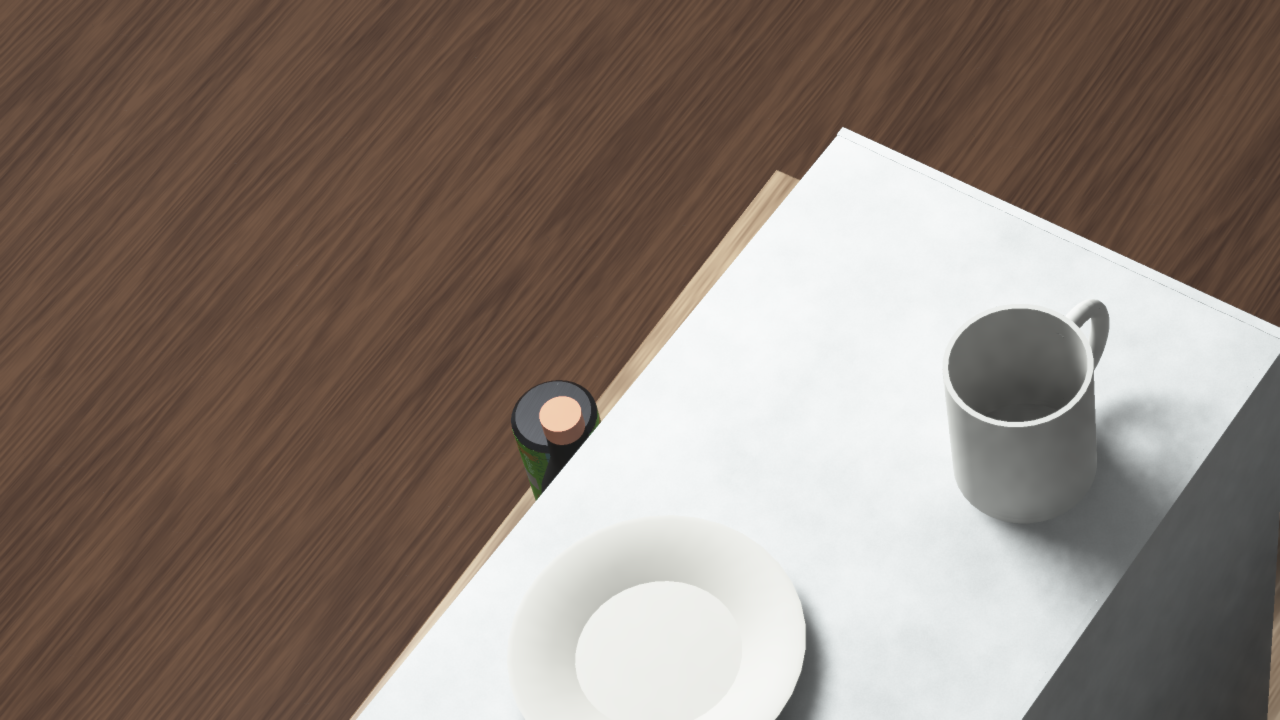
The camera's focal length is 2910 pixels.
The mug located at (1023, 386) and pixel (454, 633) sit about 0.34 meters from each other.
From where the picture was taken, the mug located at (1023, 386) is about 1.59 meters away.
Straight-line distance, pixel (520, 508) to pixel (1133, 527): 0.82 meters.
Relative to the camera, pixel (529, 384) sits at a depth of 3.21 meters.
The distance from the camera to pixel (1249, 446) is 1.63 meters.
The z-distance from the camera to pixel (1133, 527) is 1.55 meters.
